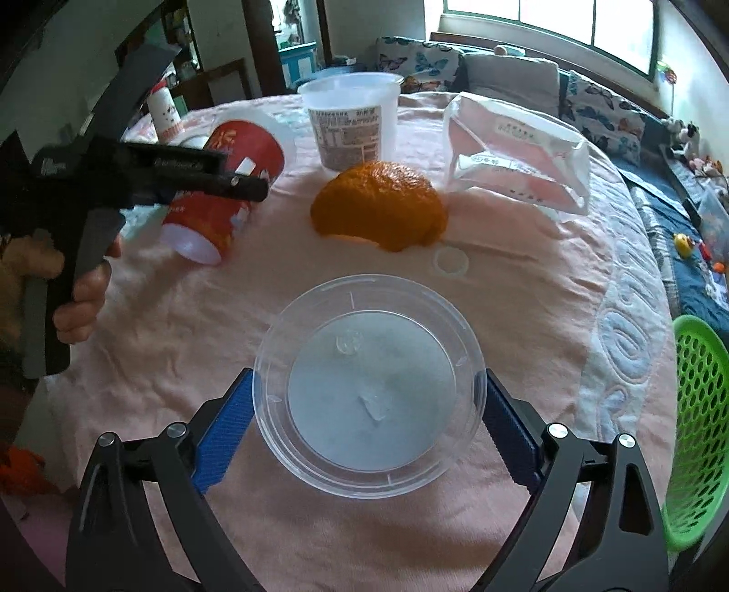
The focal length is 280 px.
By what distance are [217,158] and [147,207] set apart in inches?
11.36

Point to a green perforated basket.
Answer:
[697,428]

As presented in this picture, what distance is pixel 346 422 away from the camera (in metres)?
0.112

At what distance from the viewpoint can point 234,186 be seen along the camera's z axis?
0.499ft

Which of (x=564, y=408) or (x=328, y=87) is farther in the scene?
(x=328, y=87)

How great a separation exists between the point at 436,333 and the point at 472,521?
9.2cm

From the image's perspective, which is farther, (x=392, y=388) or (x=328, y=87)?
(x=328, y=87)

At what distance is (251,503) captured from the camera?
97 mm

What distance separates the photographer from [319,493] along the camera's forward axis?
0.102 m

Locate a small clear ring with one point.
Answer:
[451, 263]

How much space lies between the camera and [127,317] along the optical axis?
172 millimetres

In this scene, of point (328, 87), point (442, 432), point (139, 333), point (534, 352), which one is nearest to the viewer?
point (442, 432)

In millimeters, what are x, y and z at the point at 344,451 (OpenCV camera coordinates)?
(-10, 67, 106)

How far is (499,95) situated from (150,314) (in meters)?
1.851

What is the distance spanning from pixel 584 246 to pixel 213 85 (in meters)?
3.421

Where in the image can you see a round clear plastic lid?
(369, 387)

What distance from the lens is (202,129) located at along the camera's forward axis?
455 millimetres

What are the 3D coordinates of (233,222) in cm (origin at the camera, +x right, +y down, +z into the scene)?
(-9.2, -4.9, 17.4)

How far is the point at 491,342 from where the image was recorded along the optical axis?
14.1 cm

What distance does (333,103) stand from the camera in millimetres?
177
